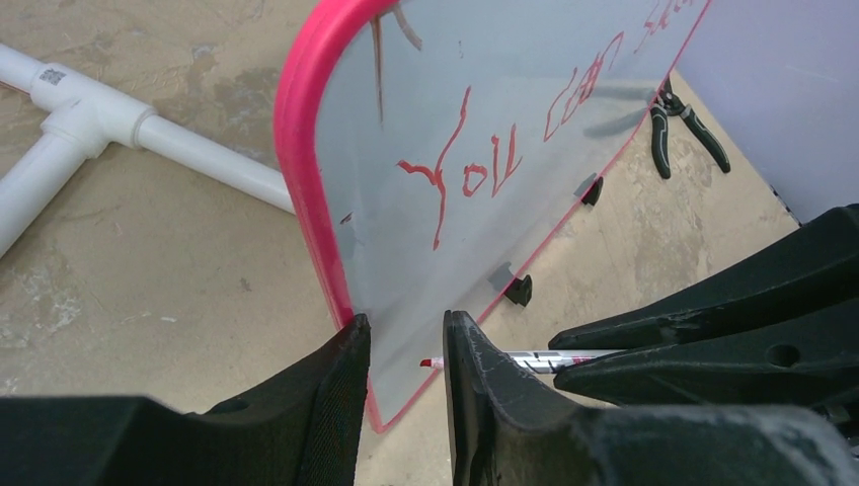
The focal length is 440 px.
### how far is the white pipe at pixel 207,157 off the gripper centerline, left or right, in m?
0.157 m to the left.

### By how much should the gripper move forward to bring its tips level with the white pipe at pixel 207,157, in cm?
17.7 cm.

